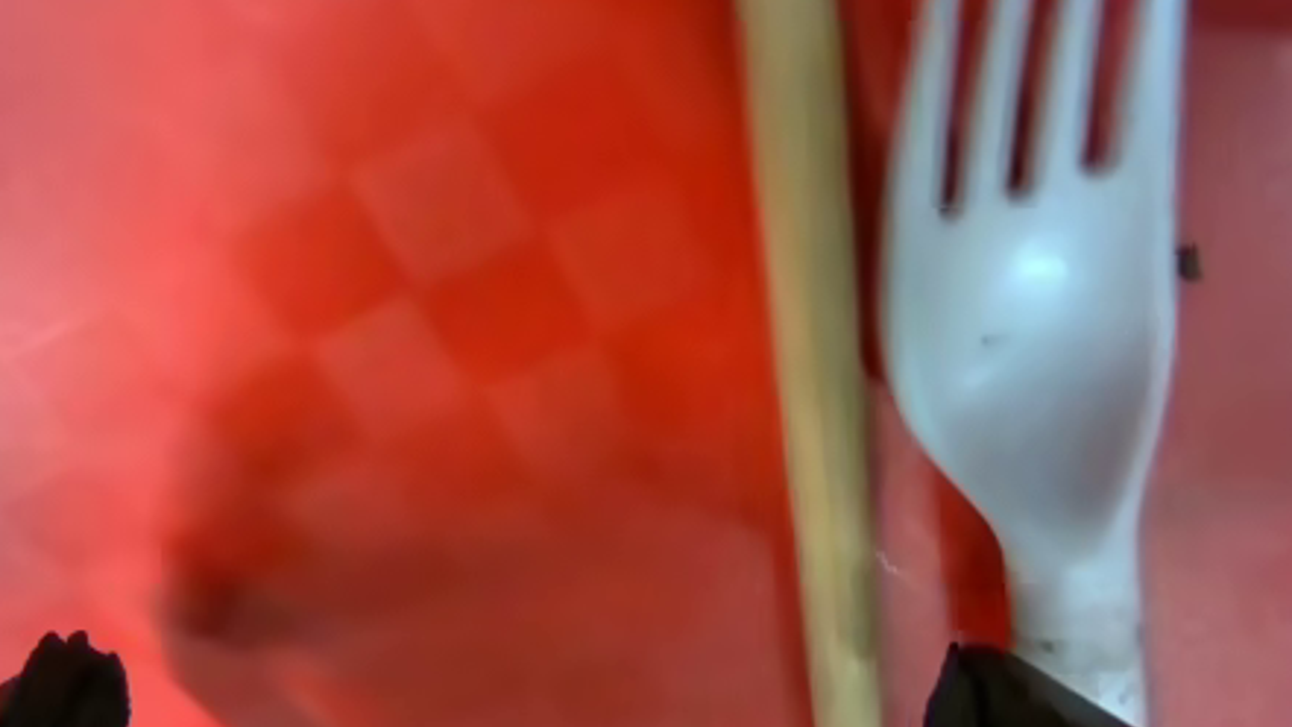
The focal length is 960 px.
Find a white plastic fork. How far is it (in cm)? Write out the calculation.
Position in the image: (1026, 277)
Endpoints: (882, 287), (1172, 299)
Span in pixels = √((1172 - 882)² + (299 - 287)²) = 290 px
Physical span ≈ 2.6 cm
Distance from the camera = focal length · physical span / span in pixels = 960 · 2.6 / 290 = 8.6 cm
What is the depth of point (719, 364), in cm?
9.5
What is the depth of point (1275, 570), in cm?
11.3
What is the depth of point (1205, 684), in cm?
12.2
